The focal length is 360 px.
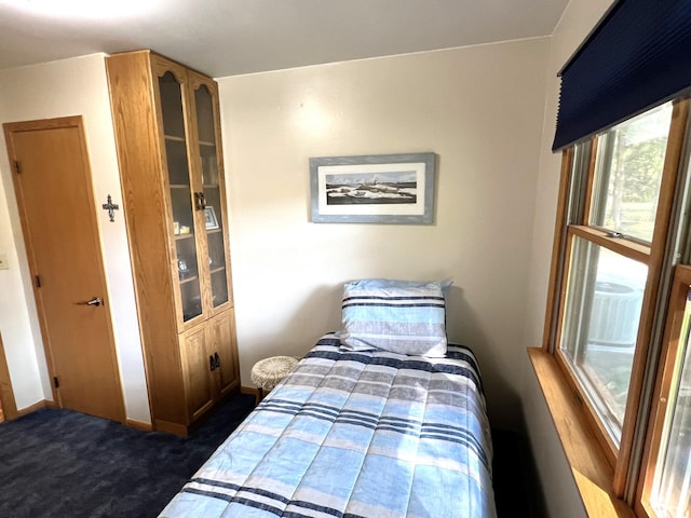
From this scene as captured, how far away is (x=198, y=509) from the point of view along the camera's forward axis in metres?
1.12

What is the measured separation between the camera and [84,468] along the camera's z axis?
2.16 metres

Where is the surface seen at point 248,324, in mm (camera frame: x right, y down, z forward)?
(-769, 520, 2873)

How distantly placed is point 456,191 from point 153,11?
5.93 ft

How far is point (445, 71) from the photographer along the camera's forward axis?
2.15 m

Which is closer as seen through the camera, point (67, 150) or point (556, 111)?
point (556, 111)

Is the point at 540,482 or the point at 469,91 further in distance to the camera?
the point at 469,91

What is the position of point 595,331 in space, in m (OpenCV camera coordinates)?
(0.95, 0.28, 1.38)

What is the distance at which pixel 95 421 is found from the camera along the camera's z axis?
8.57 ft

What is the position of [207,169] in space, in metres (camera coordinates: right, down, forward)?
(-0.99, -0.64, 2.58)

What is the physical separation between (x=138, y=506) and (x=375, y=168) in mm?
2319

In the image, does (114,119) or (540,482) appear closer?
(540,482)

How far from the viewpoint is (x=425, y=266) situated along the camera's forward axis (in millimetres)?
2379

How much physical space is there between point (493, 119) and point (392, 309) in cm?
127

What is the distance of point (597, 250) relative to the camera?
1380 mm

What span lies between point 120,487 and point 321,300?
158 cm

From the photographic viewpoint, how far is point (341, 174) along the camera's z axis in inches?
94.7

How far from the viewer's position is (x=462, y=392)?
5.68 ft

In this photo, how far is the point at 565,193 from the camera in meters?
1.61

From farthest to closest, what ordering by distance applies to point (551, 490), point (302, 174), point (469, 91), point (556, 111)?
point (302, 174) → point (469, 91) → point (556, 111) → point (551, 490)

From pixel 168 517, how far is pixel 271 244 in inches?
71.4

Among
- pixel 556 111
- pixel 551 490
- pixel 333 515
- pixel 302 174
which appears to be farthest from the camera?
pixel 302 174

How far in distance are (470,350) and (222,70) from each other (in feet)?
7.98
